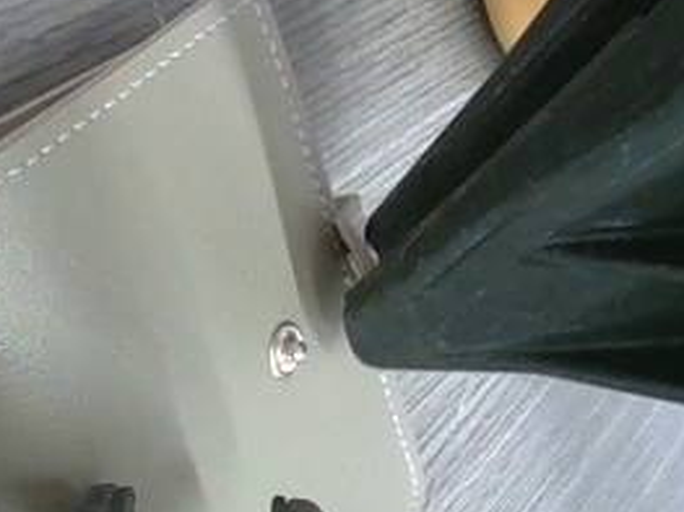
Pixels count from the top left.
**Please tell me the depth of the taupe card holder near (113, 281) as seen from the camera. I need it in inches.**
Approx. 5.7 inches.

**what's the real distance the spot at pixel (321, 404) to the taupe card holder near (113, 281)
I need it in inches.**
Approx. 1.9 inches.

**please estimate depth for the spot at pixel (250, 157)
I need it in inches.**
Approx. 6.5 inches.

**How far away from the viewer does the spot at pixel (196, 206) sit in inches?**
Approx. 6.1 inches.

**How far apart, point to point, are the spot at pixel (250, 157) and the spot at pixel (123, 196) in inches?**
Approx. 1.0 inches.

